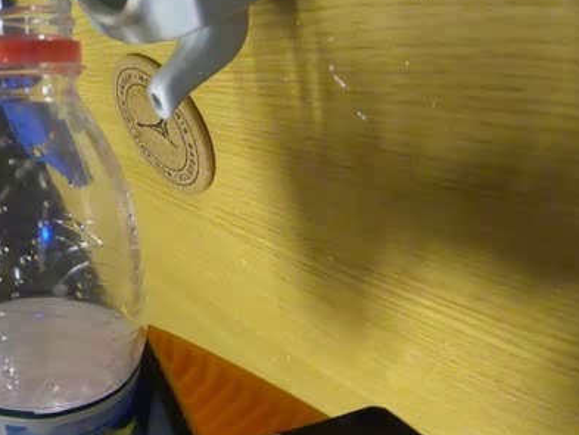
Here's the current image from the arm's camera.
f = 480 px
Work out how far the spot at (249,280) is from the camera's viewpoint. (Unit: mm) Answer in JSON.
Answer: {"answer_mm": 395}
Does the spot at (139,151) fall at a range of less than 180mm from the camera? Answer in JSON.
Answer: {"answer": false}
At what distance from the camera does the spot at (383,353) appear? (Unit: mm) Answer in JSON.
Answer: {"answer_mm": 305}
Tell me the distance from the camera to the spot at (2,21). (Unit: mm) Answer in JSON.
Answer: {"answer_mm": 78}
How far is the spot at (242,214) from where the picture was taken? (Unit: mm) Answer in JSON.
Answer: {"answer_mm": 340}
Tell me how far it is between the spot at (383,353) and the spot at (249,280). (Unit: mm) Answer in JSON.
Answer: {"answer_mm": 144}
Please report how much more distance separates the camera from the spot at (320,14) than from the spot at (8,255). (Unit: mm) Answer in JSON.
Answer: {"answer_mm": 102}
